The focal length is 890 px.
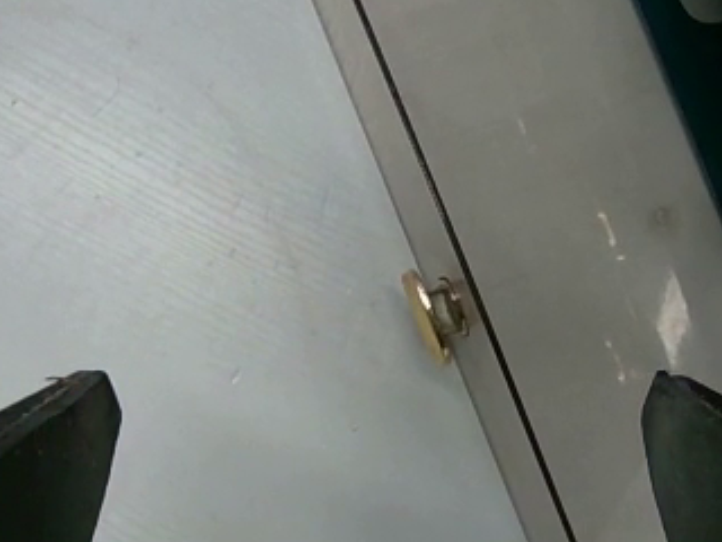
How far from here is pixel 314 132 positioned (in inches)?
14.91

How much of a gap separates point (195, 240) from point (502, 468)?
15.9cm

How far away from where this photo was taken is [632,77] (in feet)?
1.315

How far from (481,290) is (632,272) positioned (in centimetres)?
7.0

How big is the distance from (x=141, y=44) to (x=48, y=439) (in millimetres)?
279

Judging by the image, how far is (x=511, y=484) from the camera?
365mm

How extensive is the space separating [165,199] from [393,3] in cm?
13.0

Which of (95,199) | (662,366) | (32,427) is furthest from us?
(662,366)

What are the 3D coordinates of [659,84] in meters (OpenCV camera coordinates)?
(0.137, -0.085, 0.403)

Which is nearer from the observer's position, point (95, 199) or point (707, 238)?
point (95, 199)

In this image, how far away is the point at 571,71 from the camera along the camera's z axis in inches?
15.62

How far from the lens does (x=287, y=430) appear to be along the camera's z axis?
1.204 ft

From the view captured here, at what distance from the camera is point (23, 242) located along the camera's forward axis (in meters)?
0.358

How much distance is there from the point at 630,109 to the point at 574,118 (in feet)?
0.090

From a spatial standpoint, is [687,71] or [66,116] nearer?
[66,116]

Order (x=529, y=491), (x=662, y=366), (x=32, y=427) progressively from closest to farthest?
1. (x=32, y=427)
2. (x=529, y=491)
3. (x=662, y=366)

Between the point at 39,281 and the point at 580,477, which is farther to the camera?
the point at 580,477

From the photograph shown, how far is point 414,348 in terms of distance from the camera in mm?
377

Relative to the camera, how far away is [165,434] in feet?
1.181

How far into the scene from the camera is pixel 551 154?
1.286ft

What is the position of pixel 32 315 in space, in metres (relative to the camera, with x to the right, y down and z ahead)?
(-0.131, 0.018, 0.356)

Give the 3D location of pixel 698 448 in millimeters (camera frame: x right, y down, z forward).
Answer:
(47, 24, 122)

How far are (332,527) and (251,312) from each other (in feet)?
0.309
